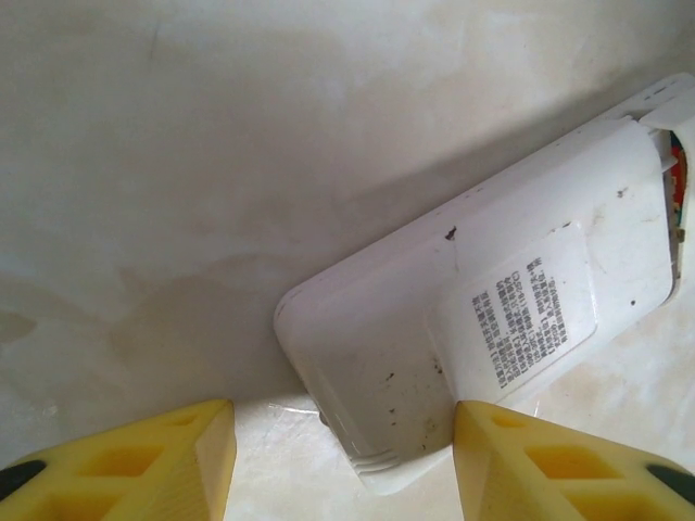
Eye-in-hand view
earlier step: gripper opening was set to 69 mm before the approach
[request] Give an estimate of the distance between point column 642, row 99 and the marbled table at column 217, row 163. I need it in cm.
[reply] about 10.9 cm
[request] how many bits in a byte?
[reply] 8 bits
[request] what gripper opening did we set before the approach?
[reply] It was set to 69 mm.
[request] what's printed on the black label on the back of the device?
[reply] The label isn't black, it's a pale one with dark printed text.
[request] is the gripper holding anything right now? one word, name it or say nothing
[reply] Nothing
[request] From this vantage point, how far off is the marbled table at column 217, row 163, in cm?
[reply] about 8.0 cm
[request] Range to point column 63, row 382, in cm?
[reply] about 8.0 cm
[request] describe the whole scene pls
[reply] A white plastic device, probably a remote, lies back side up on a pale marbled surface. It has a label with dark printed text, some dirt specks, and a gap at the right end showing something red and green inside. Two yellow gripper fingers reach in from the bottom of the view.
